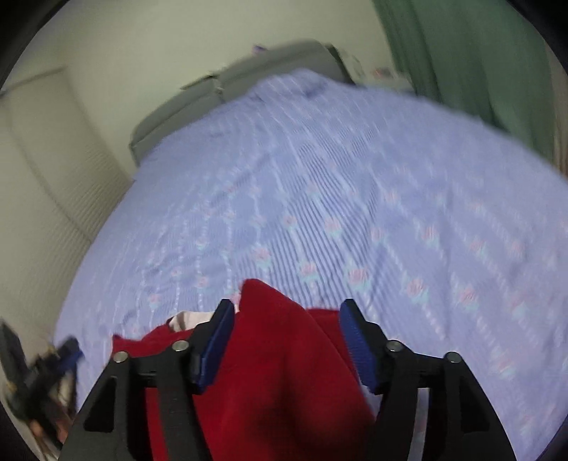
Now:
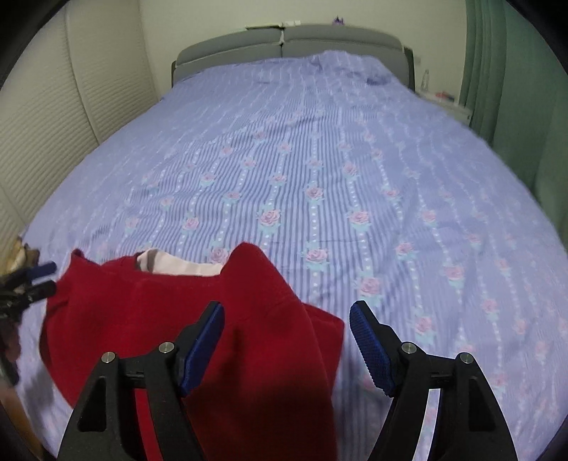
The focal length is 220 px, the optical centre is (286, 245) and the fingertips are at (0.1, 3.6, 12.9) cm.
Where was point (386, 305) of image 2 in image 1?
[376, 285]
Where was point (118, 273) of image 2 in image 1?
[157, 341]
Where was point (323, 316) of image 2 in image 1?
[325, 312]
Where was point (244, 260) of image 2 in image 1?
[250, 293]
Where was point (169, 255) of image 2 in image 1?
[195, 312]
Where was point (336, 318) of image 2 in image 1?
[336, 311]
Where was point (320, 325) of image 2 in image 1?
[326, 322]
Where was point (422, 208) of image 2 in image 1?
[383, 193]
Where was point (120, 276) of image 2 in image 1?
[159, 342]
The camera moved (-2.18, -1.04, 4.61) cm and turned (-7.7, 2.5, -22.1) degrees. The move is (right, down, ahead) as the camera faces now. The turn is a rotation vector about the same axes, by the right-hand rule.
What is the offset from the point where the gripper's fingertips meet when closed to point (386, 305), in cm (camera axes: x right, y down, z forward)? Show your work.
Match in image 1: (376, 285)
Lens distortion: too large to triangulate
Depth ≈ 17.7 cm
Right of the camera ≈ 8.9 cm
Down from the camera ≈ 5.4 cm
Offset = (right, down, depth) − fingertips = (8.9, 5.4, 17.7) − (0.1, 3.6, 12.9) = (8.8, 1.8, 4.8) cm
Is that point where the fingertips would close? no
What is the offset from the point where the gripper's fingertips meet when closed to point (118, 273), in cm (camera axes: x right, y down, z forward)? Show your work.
Match in image 1: (157, 341)
Lens distortion: too large to triangulate
Depth ≈ 17.3 cm
Right of the camera ≈ -17.0 cm
Down from the camera ≈ 2.9 cm
Offset = (right, down, depth) − fingertips = (-17.0, 2.9, 17.3) − (0.1, 3.6, 12.9) = (-17.1, -0.7, 4.4) cm
Is that point where the fingertips would close? no
